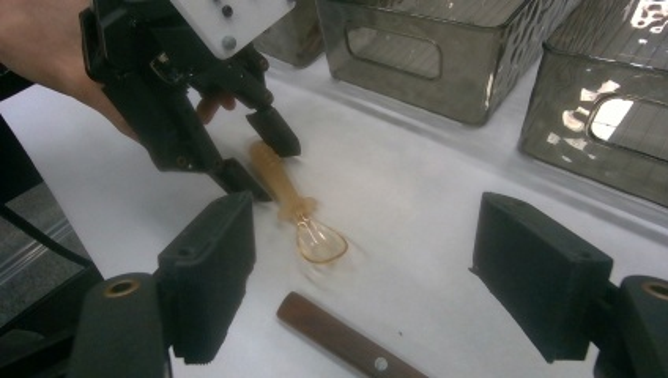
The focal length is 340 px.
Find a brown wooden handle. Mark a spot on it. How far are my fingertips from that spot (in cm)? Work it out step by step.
Where the fingertips would meet: pixel (360, 209), depth ≈ 11.2 cm
Brown wooden handle: pixel (308, 318), depth ≈ 17.8 cm
Forward = object depth - fingertip depth = 17.8 - 11.2 = 6.6 cm
Right of the fingertips ≈ -2.2 cm
Down from the fingertips ≈ 6.1 cm
Straight-line distance = √(forward² + right² + down²) = √(6.6² + (-2.2)² + 6.1²) = 9.3 cm
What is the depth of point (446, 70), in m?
0.230
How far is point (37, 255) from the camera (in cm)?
113.9
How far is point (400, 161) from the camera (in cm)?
24.6
